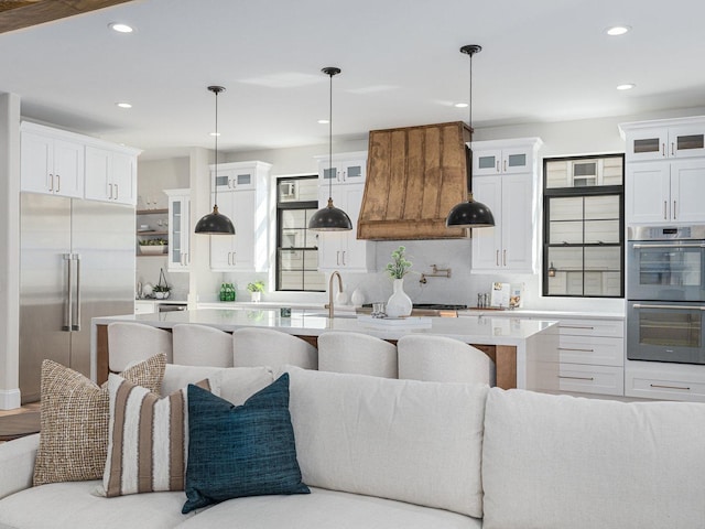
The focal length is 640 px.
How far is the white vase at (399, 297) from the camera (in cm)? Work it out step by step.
Edge pixels: (398, 278), (398, 318)
Actual size ≈ 26.4 cm
Size in pixels = 318 - 278 = 40 px
Depth = focal length · actual size / size in pixels = 640 · 26.4 / 40 = 422.4 cm
